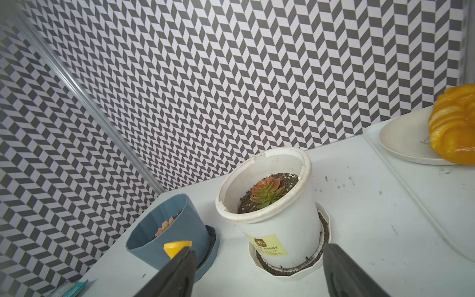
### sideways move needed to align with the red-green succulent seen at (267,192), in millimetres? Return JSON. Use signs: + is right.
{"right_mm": 33}

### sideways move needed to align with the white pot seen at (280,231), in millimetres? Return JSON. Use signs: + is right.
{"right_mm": 44}

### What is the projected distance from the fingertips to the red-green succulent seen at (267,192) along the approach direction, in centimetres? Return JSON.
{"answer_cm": 16.5}

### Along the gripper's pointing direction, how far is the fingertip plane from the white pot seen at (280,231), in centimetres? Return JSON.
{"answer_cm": 9.9}

